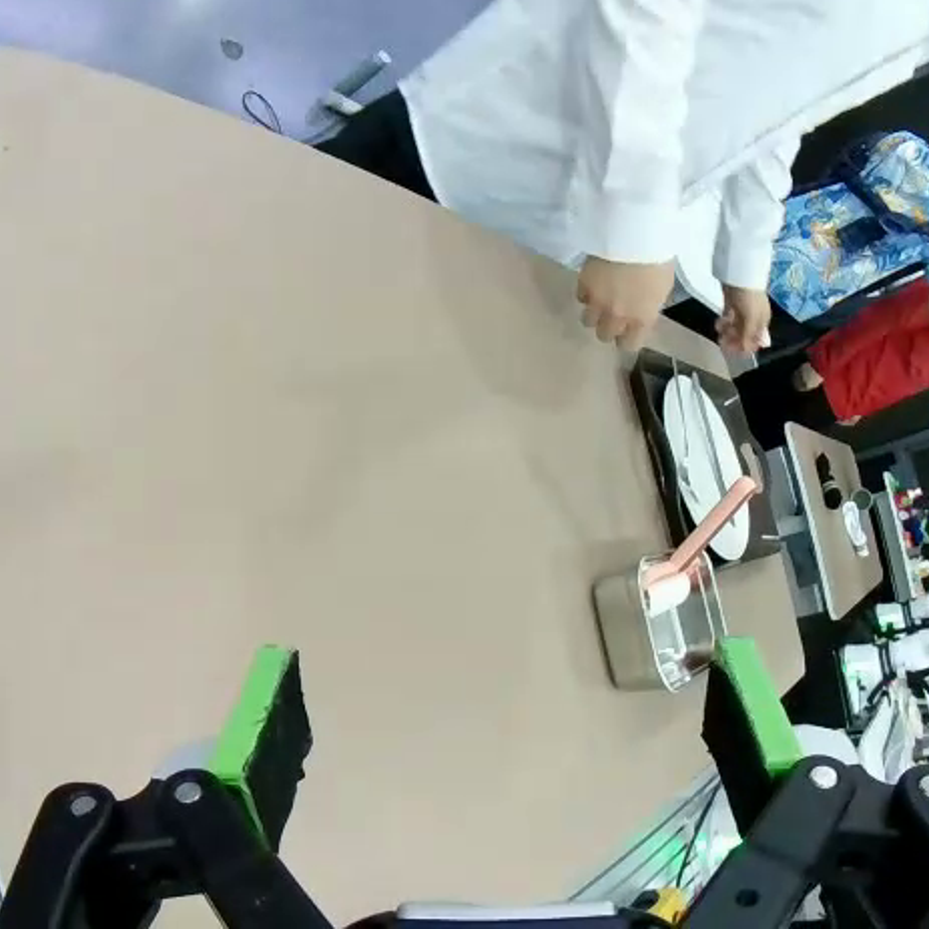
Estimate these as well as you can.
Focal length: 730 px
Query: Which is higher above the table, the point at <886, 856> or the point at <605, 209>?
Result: The point at <886, 856>.
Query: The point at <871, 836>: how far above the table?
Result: 31.5 centimeters.
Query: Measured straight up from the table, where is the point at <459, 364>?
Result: 0.0 centimeters.
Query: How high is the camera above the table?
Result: 33.7 centimeters.
